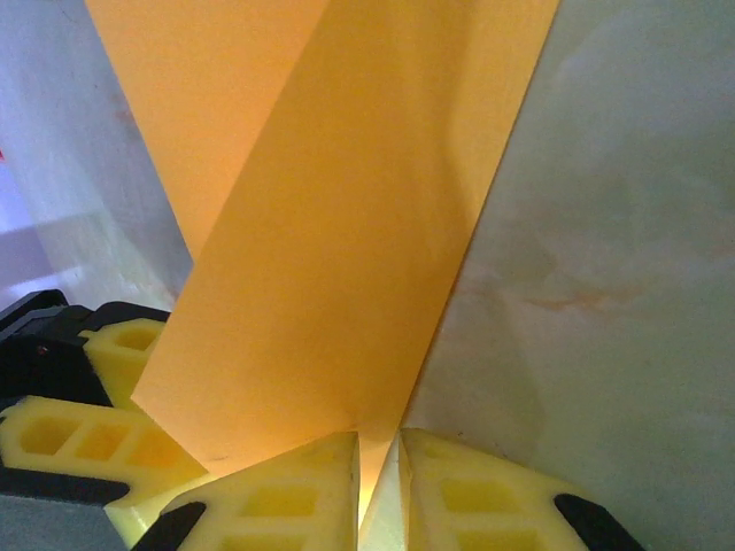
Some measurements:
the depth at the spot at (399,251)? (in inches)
Looks like 2.8 in.
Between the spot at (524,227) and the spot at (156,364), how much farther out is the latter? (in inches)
Something like 1.4 in.
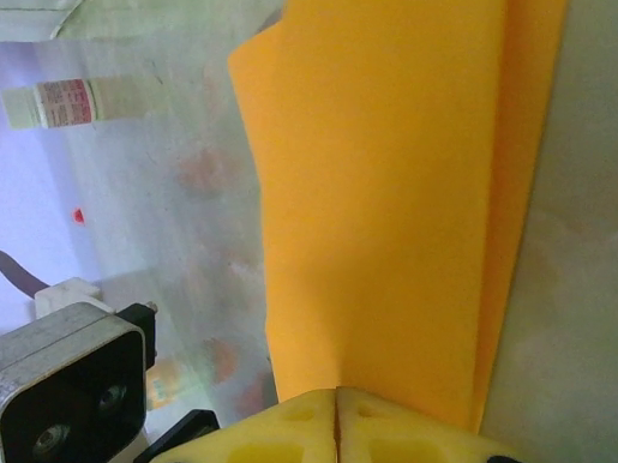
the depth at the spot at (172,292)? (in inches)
Looks like 10.2 in.
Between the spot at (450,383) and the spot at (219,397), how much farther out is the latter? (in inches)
Something like 5.9 in.
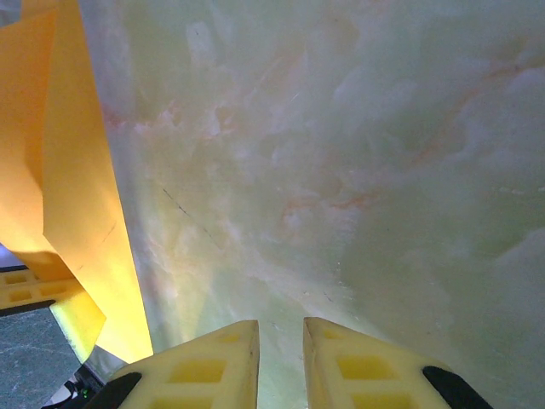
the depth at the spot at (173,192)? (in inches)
Looks like 5.9 in.
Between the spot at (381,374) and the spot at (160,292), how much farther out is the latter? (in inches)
Something like 5.0 in.
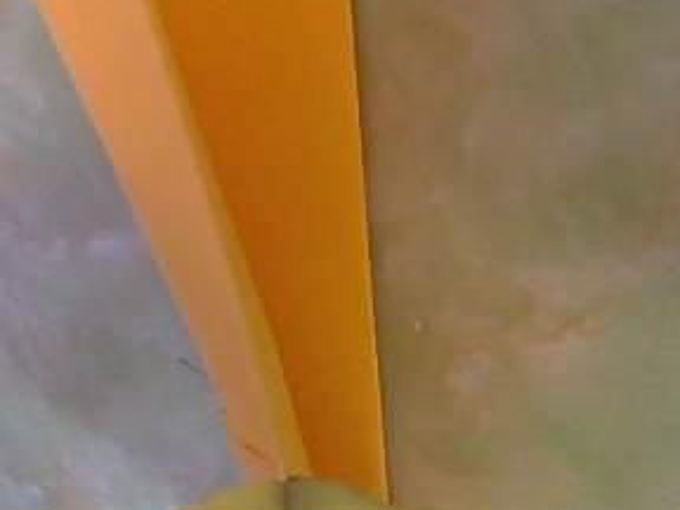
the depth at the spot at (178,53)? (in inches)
Looks like 5.5 in.
